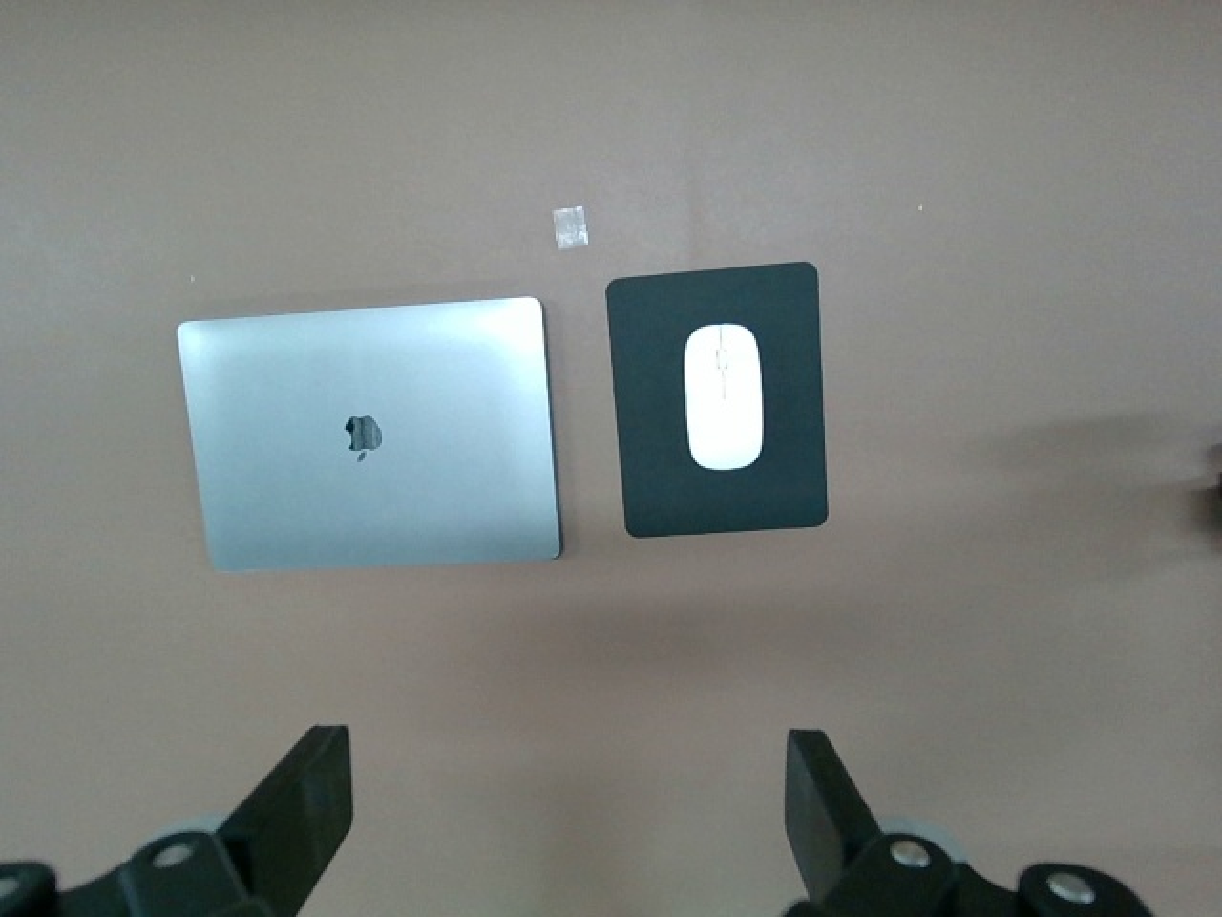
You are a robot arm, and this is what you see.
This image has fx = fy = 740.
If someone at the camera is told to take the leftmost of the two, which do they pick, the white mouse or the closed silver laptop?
the closed silver laptop

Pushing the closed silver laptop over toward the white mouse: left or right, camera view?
right

